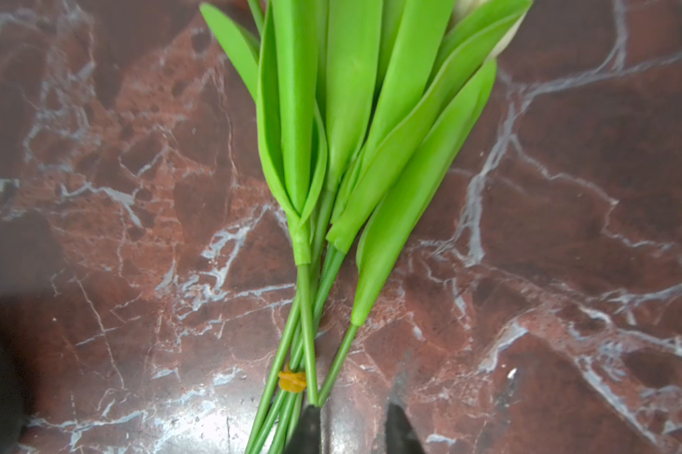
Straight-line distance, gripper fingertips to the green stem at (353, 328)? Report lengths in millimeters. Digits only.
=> 49
